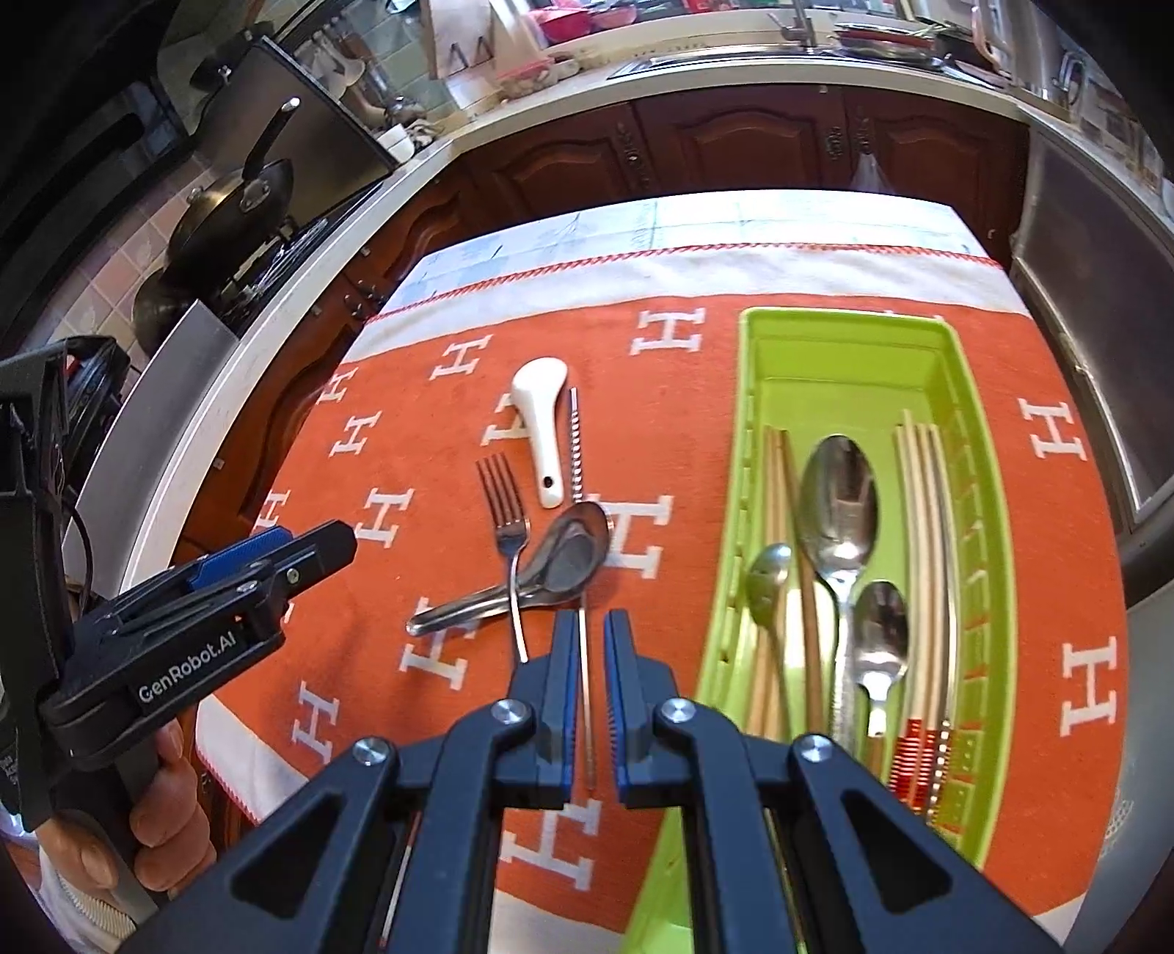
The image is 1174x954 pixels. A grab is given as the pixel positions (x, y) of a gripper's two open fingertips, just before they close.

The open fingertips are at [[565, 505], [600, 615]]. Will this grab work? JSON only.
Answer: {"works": true}

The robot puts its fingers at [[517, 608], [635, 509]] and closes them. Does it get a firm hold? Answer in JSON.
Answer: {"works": false, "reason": "slips"}

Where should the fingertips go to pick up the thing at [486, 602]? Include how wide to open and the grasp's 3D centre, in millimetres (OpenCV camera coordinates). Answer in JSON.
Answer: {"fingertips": [[555, 511], [576, 622]], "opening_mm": 61, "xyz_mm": [-12, 28, 217]}

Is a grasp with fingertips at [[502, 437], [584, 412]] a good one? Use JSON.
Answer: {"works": true}

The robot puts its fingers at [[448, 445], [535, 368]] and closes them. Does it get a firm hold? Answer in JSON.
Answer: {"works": false, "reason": "finger_hits_object"}

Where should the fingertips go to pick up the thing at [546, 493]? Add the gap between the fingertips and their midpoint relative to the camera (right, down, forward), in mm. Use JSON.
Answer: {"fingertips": [[508, 433], [575, 418]], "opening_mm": 45, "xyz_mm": [-30, -49, 273]}

